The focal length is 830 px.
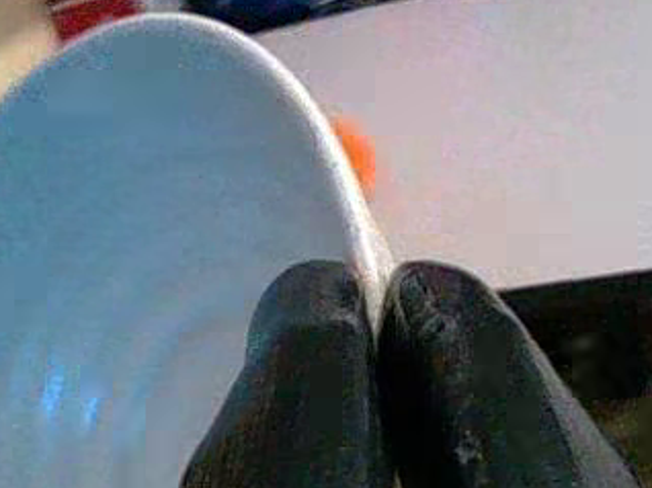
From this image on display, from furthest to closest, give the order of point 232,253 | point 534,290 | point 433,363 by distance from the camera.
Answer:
point 534,290 > point 232,253 > point 433,363

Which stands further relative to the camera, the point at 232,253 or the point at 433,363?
the point at 232,253

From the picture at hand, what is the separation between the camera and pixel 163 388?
180mm

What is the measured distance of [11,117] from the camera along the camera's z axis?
0.547 feet

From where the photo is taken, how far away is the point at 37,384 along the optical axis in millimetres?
188

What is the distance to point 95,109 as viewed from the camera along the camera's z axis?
0.162 m

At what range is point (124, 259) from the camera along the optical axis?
7.05 inches

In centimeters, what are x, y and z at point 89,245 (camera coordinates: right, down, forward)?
(-5.1, 0.0, 18.0)

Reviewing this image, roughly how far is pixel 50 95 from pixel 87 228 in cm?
3.1

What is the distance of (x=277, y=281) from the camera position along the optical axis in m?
0.089

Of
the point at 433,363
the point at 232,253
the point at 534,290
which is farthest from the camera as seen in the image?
the point at 534,290

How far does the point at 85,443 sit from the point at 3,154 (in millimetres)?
66

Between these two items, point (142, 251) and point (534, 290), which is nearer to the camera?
point (142, 251)

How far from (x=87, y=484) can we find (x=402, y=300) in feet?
0.402

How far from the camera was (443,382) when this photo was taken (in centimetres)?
7.1

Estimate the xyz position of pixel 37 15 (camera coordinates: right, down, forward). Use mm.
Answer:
(-419, -333, 1196)

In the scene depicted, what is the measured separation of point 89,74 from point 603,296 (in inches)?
11.96

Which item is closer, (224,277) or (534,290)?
(224,277)

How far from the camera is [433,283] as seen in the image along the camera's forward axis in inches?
3.40

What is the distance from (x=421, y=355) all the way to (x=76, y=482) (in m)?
0.131

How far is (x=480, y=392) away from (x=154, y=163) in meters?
0.111

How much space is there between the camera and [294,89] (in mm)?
110

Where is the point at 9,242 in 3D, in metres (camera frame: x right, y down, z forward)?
(-0.070, 0.000, 0.182)
